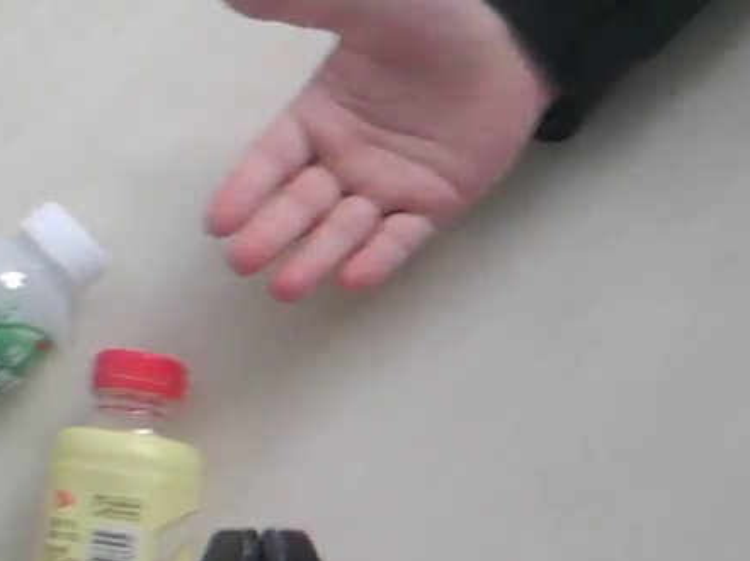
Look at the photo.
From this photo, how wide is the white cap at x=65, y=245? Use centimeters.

2.1 cm, roughly.

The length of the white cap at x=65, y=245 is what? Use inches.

around 1.5 in

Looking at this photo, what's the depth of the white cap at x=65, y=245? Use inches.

Its depth is about 14.3 in.

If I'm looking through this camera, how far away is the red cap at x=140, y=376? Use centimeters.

About 35.0 cm from the camera.

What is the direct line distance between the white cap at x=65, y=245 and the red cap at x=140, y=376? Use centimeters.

Roughly 6.7 cm.

